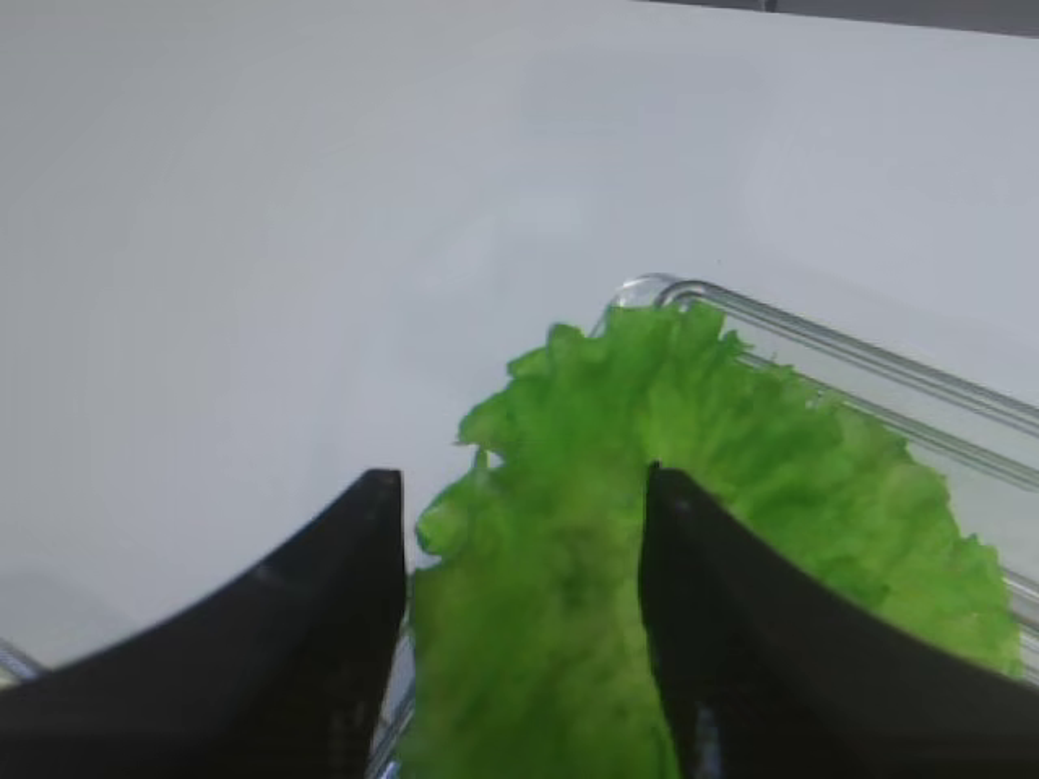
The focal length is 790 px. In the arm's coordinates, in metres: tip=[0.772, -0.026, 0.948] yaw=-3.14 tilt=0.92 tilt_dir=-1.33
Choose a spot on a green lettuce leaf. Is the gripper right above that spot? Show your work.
Green lettuce leaf: pixel (531, 664)
Spot straight below the gripper: (574, 624)
Offset right in the picture ≈ -0.007 m
Offset up in the picture ≈ -0.007 m
Picture right, in the arm's axes = (cos(yaw), sin(yaw)) = (cos(-3.14), sin(-3.14)) = (-1.000, -0.002)
Picture up, in the arm's axes = (-sin(yaw), cos(yaw)) = (0.002, -1.000)
Move = offset right * picture right + offset up * picture up = -0.007 * (-1.000, -0.002) + (-0.007) * (0.002, -1.000) = (0.007, 0.007) m
Goal = tip + move = (0.772, -0.026) + (0.007, 0.007) = (0.779, -0.019) m
Length of the move = sqrt(0.007^2 + 0.007^2) = 0.010 m
Lined up (within 0.02 m)? 0.010 < 0.02, so yes
